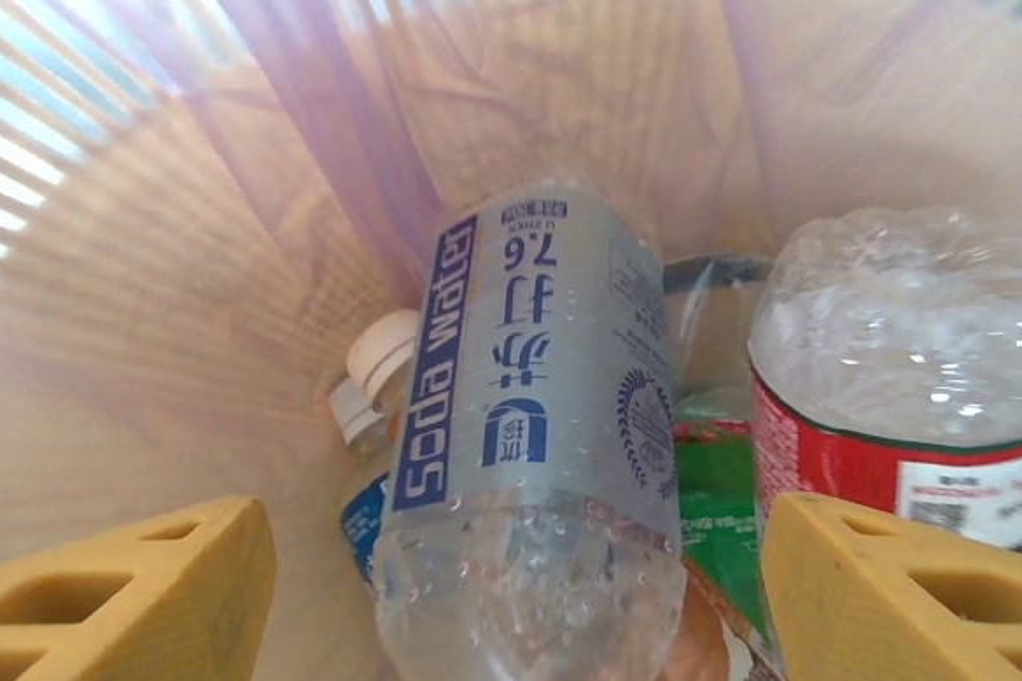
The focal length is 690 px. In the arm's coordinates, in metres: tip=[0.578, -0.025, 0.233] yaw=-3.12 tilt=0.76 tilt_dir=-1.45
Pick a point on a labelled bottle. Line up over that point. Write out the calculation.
Labelled bottle: pixel (531, 573)
Going straight down, the gripper lands at: (536, 517)
Gap right in the image ~ -0.001 m
Gap up in the image ~ -0.009 m
Image right, in the arm's axes = (cos(yaw), sin(yaw)) = (cos(-3.12), sin(-3.12)) = (-1.000, -0.022)
Image up, in the arm's axes = (-sin(yaw), cos(yaw)) = (0.022, -1.000)
Move = gap right * image right + gap up * image up = -0.001 * (-1.000, -0.022) + (-0.009) * (0.022, -1.000) = (0.001, 0.009) m
Goal = tip + move = (0.578, -0.025) + (0.001, 0.009) = (0.579, -0.016) m
Distance to move = sqrt(0.001**2 + 0.009**2) = 0.009 m
Already lined up (within 0.02 m)? 0.009 < 0.02, so yes
